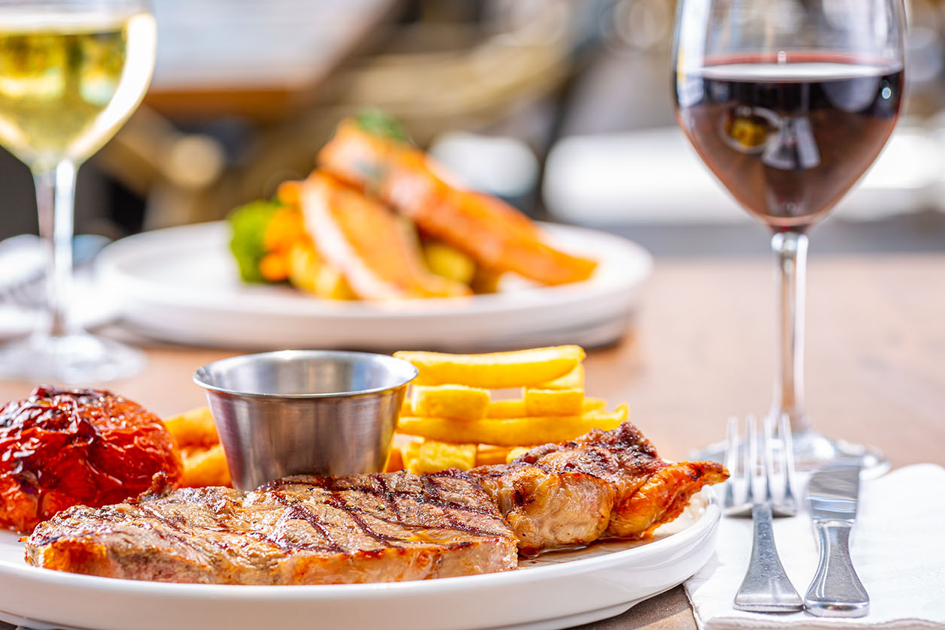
<question>How long is the grilled steak at pixel (x=380, y=519) in actual size, in cm? No need to be exact. Spell it out.</question>
<answer>twenty centimetres</answer>
<question>depth from camera for the grilled steak at pixel (x=380, y=519)
In cm, please. No need to be exact. Spell it out.</question>
<answer>fifty-six centimetres</answer>
<question>What's the depth to the roasted tomato, in cm? No need to be exact. Spell it out.</question>
<answer>sixty-two centimetres</answer>
<question>Camera distance of the white ceramic plate at pixel (x=286, y=317), in cm? No need to be exact. Spell it out.</question>
<answer>ninety-one centimetres</answer>
<question>Give me the longest visible dimension of the white ceramic plate at pixel (x=286, y=317). In cm, please. No need to be exact. Spell it out.</question>
<answer>twenty-six centimetres</answer>
